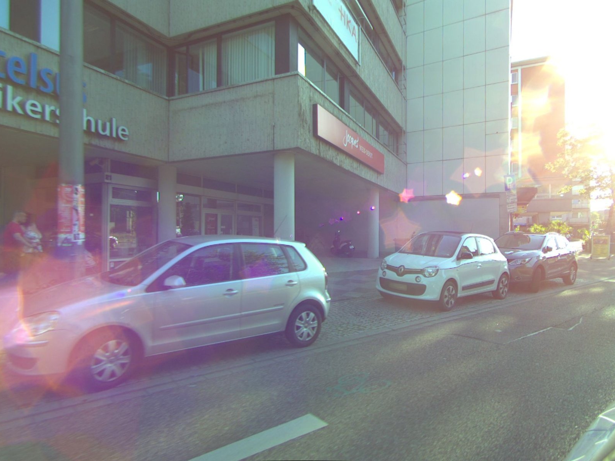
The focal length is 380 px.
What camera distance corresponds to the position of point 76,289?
398cm

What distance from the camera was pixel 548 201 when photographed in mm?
46954

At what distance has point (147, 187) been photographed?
1323 cm

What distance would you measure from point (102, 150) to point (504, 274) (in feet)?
37.0

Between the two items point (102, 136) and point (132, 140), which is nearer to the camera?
point (102, 136)

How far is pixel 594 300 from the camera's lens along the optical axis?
8.72 meters

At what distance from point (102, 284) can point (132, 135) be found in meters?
8.23

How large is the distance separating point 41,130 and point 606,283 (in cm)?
1608

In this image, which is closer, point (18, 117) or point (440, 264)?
point (440, 264)

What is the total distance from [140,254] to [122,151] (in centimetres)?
754

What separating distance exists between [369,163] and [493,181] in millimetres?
9179

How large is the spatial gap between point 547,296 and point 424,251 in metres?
3.59

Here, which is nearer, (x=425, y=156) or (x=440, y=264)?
(x=440, y=264)

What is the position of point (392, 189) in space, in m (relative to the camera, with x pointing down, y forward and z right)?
(-2.16, 20.96, 4.67)

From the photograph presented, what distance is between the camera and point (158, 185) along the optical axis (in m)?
13.2

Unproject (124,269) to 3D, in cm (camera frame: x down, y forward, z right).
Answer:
(50, 510, -245)

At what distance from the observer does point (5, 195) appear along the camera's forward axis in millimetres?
13351

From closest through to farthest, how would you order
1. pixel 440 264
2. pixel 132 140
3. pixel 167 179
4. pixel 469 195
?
pixel 440 264
pixel 132 140
pixel 167 179
pixel 469 195

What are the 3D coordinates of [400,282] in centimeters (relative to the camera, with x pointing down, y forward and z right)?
(104, 792, 193)

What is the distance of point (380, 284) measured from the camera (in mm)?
8422

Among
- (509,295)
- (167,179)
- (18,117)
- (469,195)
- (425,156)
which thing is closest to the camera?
(18,117)

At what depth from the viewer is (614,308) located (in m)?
7.67

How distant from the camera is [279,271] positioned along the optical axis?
5.02 metres
